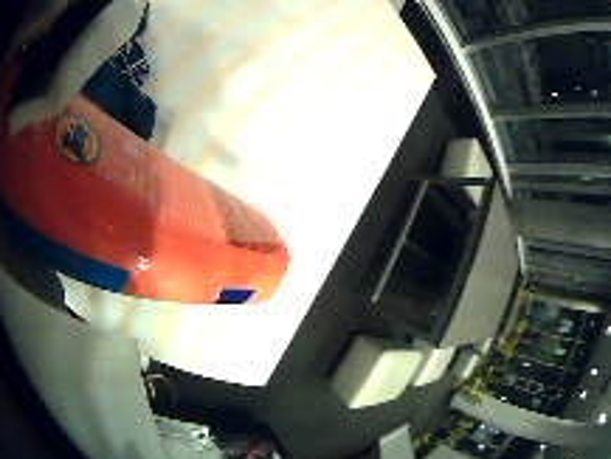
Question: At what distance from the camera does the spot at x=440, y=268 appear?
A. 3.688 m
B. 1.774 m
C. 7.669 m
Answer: B

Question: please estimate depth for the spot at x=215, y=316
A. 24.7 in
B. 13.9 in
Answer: B

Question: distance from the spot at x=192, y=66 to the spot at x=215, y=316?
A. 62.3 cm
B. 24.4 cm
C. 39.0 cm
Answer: C

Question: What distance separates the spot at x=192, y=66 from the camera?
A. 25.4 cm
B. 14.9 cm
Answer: A

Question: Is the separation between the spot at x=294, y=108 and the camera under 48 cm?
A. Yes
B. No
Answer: A

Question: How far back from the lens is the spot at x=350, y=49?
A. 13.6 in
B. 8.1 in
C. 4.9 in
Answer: A

